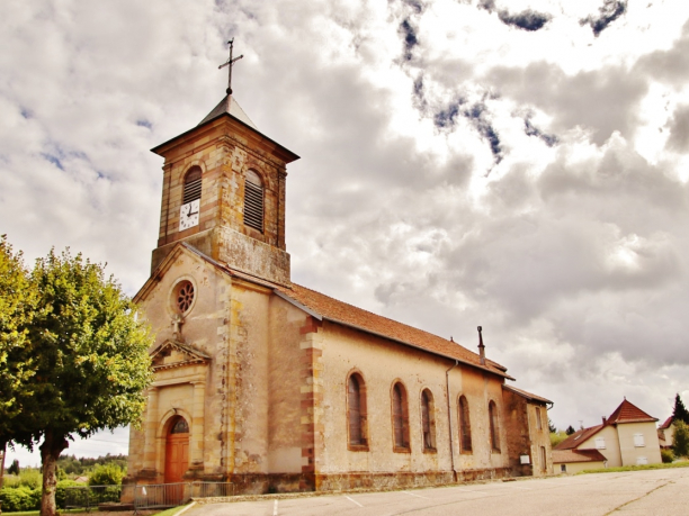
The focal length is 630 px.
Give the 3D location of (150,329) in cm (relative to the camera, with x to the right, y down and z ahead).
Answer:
(-651, 241, 2093)

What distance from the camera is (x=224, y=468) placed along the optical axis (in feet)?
62.2

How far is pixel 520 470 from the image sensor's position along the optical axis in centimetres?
3299

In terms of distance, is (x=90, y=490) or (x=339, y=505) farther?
(x=90, y=490)

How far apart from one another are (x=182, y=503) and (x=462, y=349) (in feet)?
78.5

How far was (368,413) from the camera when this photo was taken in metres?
22.6

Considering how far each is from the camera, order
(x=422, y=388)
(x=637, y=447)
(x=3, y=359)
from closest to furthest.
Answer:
(x=3, y=359)
(x=422, y=388)
(x=637, y=447)

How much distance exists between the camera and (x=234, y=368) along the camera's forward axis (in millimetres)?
20324

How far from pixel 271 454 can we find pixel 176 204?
34.4 ft

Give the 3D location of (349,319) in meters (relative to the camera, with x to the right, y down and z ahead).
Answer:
(0.19, 2.40, 24.22)

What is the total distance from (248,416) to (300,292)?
619cm

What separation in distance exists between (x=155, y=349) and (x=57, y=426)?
259 inches

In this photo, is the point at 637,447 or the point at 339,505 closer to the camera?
the point at 339,505

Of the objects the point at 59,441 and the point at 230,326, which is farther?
the point at 230,326

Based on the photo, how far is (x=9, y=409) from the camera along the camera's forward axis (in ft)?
48.1

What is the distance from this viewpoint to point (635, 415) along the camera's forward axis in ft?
186

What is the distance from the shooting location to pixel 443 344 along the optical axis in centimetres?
3537

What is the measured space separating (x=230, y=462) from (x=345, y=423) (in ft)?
13.7

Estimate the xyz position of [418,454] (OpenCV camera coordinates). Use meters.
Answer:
(2.92, 7.81, 24.81)

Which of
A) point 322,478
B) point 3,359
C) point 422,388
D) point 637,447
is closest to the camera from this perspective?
point 3,359

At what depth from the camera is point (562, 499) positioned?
14.9 metres

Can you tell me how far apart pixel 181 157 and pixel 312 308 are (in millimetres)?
8525

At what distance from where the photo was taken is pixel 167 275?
76.5 ft
